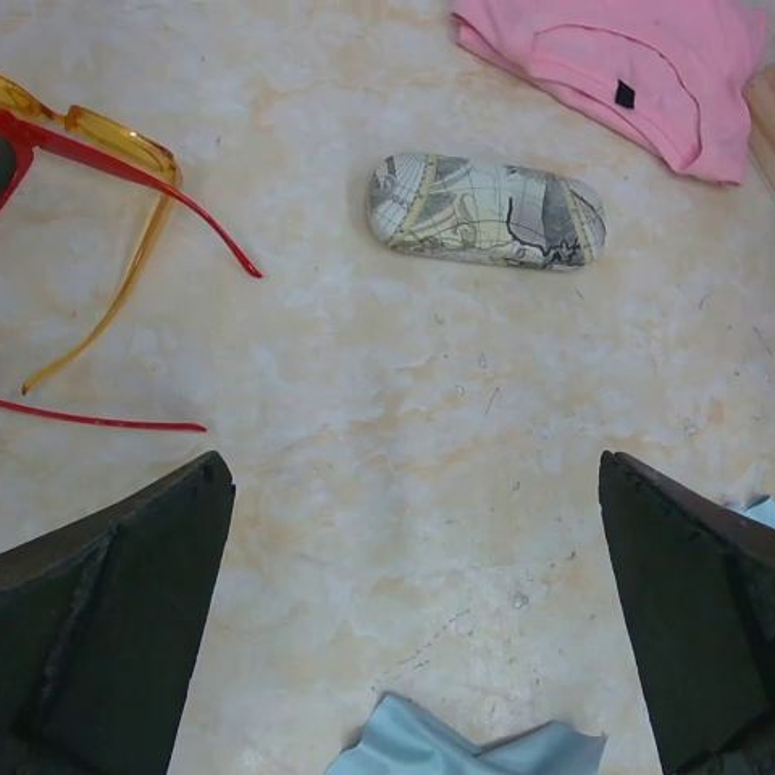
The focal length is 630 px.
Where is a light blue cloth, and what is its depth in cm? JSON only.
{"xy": [406, 741], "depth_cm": 32.6}
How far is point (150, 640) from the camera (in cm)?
10.4
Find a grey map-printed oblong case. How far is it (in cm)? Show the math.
Pixel: (456, 209)
Endpoints: (368, 195), (604, 229)
Size in the image = sqrt((604 - 368)^2 + (229 - 195)^2) = 238 px
Real size ≈ 15.7 cm
Distance from the camera = focal length * real size / size in the image = 630 * 15.7 / 238 = 41.6 cm
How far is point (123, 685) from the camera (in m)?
0.095
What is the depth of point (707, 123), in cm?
48.1
